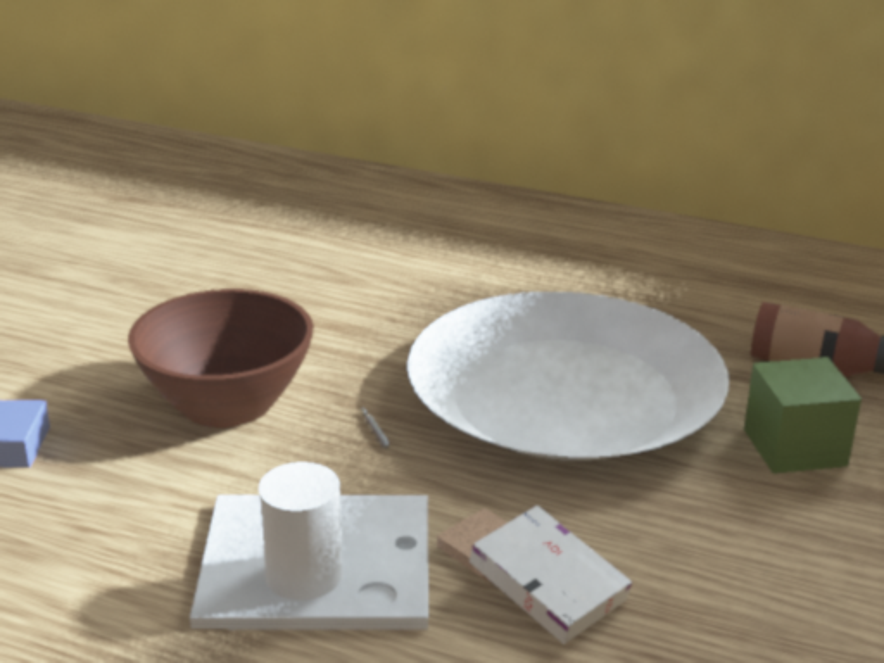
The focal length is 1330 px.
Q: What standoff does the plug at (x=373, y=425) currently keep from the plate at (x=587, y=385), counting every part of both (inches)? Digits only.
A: 1.5
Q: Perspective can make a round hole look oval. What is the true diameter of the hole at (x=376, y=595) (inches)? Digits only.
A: 1.0
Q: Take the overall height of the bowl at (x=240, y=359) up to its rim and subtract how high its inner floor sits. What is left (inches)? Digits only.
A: 2.1
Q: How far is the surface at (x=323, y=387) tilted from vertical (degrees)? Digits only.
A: 90
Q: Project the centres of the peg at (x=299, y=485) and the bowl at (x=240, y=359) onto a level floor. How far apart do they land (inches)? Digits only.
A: 8.7
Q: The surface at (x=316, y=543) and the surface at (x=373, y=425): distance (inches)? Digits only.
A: 7.7
